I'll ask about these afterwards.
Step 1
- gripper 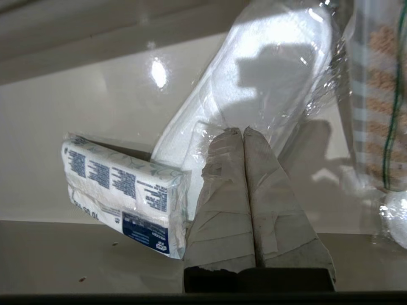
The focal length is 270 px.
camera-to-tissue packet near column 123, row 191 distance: 32.4 cm.
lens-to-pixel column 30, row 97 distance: 40.2 cm.
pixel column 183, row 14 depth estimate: 27.2 cm.
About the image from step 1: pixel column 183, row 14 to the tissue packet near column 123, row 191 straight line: 20.4 cm.
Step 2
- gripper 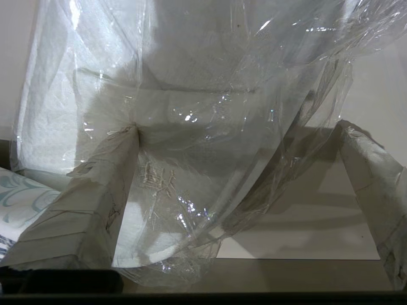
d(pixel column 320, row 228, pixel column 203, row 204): 7.0 cm.
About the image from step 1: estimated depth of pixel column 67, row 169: 37.7 cm.
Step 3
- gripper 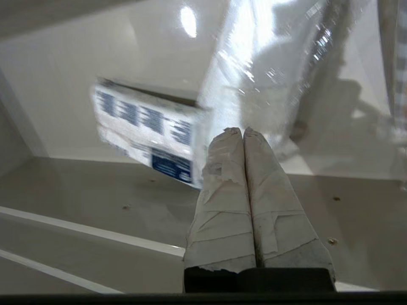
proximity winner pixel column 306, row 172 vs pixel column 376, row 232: Pixel column 376, row 232.
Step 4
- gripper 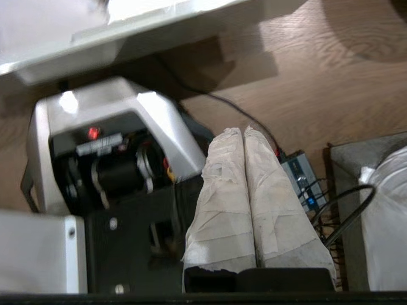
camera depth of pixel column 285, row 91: 95.0 cm.
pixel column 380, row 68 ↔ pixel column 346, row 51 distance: 13.2 cm.
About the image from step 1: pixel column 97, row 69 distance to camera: 33.7 cm.
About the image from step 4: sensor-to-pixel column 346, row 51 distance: 92.7 cm.
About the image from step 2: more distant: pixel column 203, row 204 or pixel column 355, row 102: Pixel column 203, row 204.
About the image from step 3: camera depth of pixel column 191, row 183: 35.7 cm.
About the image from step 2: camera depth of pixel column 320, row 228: 15.2 cm.
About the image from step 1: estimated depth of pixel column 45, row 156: 43.9 cm.
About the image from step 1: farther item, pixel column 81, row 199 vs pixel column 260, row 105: Pixel column 81, row 199.
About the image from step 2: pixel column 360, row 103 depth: 11.9 cm.
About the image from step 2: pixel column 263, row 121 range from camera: 11.9 cm.
